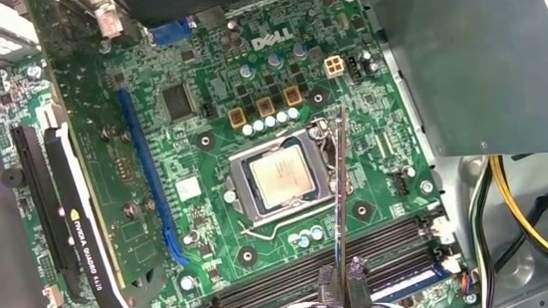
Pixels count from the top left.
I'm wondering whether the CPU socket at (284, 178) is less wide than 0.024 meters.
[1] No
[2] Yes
[1] No

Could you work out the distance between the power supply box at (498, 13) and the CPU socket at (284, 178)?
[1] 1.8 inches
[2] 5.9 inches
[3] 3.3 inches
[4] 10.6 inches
[2] 5.9 inches

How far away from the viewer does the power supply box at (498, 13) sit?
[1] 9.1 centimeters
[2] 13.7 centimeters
[2] 13.7 centimeters

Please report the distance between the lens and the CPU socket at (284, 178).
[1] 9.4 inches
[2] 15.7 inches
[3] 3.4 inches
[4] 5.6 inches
[1] 9.4 inches

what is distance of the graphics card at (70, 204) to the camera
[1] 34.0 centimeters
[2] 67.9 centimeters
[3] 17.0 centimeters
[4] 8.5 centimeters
[3] 17.0 centimeters

